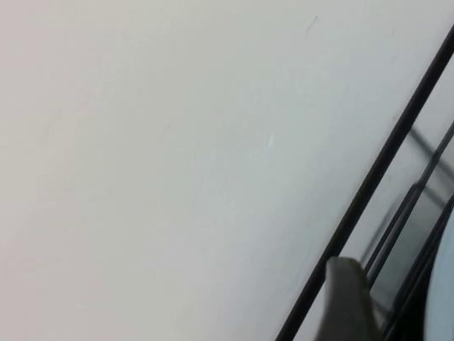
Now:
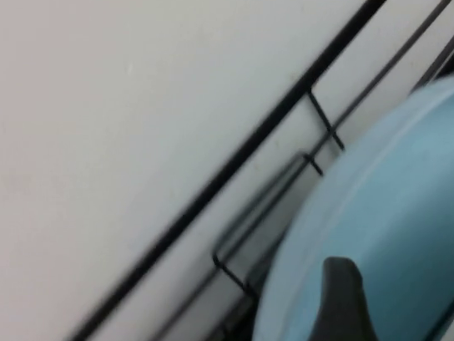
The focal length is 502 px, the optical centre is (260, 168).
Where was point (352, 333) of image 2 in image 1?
on the gripper
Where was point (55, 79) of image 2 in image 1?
[216, 165]
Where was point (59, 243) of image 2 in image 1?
[232, 294]
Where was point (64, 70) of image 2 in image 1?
[222, 157]
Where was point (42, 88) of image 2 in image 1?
[209, 173]
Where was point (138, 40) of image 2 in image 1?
[270, 121]
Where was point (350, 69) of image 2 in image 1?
[442, 102]
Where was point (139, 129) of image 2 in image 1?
[279, 191]
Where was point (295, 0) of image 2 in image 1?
[384, 57]
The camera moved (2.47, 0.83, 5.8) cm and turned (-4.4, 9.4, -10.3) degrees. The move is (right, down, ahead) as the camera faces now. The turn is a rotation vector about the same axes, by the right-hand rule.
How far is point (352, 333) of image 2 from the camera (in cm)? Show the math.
Same point in image 1: it moves with the camera, so can't triangulate
Estimated depth ≈ 8.0 cm
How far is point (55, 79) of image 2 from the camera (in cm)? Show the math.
Same point in image 1: (216, 165)
Lens distortion: small
Corrected for the turn = (216, 165) rotated by (4.4, -9.4, 10.3) degrees = (136, 110)
Parallax in x = 136 - 55 = 81 px
Pixels from centre = 136 - 260 = -124 px
Depth = (focal length × move right - pixels from centre × move ahead) / parallax = (502 × 2.47 - (-124) × 5.8) / 81 = (1239.94 - (-719.2)) / 81 = 1959.14 / 81 = 24.2 cm
